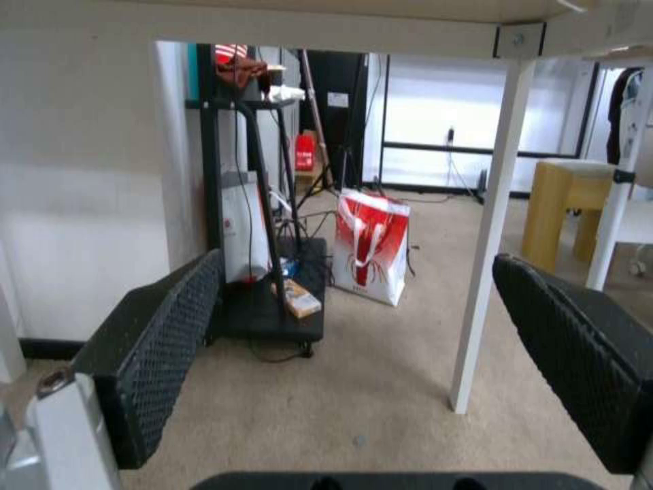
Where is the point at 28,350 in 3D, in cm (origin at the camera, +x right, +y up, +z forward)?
(-87.9, -22.1, 97.7)

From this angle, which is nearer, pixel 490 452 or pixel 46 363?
pixel 490 452

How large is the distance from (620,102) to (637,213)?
3.539 feet

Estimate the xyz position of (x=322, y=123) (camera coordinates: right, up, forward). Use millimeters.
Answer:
(-31, 794, 2755)

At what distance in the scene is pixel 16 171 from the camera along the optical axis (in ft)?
2.75

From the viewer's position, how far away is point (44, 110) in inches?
31.31

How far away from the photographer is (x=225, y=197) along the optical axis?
1067 mm

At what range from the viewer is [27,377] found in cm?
93.0

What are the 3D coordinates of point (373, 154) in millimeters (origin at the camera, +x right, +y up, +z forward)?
(415, 628, 2897)

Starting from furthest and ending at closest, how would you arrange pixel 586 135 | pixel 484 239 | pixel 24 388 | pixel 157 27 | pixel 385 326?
pixel 586 135, pixel 385 326, pixel 24 388, pixel 484 239, pixel 157 27

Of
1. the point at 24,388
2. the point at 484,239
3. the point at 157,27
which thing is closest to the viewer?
the point at 157,27

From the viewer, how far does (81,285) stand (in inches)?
36.46

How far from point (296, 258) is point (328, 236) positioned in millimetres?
543

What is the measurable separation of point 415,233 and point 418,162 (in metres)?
1.02

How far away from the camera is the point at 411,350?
3.665 ft

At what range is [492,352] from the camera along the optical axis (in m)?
1.13

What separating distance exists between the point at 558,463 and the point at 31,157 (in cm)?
140.3

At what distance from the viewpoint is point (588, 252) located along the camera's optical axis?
1.81 metres

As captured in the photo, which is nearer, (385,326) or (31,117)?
(31,117)

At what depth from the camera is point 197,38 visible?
0.63m

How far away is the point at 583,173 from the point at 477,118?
138.0cm

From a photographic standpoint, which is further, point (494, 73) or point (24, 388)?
point (494, 73)

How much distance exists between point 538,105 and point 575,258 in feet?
4.53
